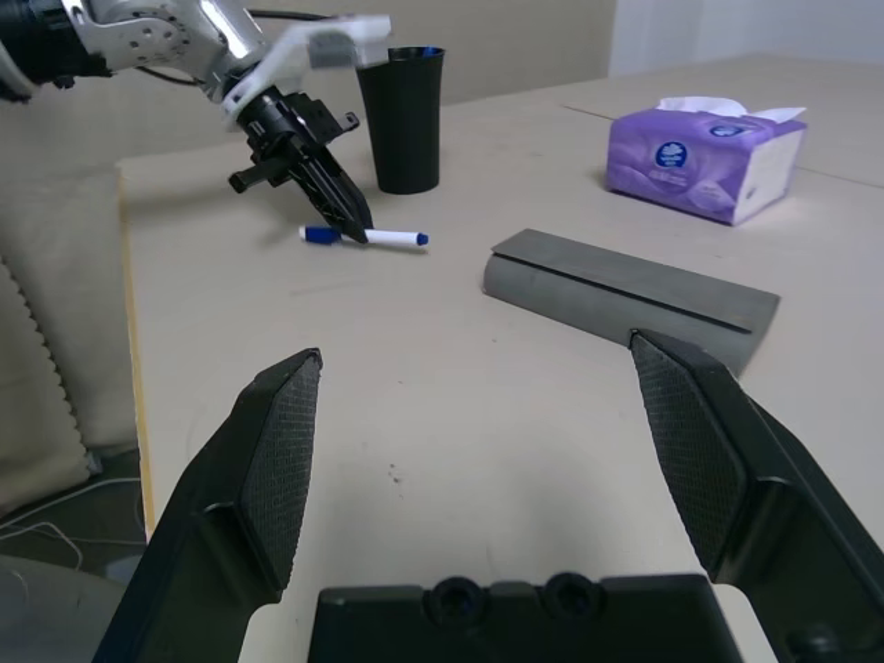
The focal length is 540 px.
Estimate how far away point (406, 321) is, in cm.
33.3
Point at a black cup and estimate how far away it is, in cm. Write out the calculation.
Position in the image: (401, 118)
Endpoints: (400, 47), (400, 194)
Size in pixels = 194 - 47 = 147 px
Real size ≈ 13.1 cm
Distance from the camera = focal length × real size / size in pixels = 540 × 13.1 / 147 = 48.1 cm
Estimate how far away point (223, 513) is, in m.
0.079
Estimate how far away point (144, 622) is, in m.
0.064
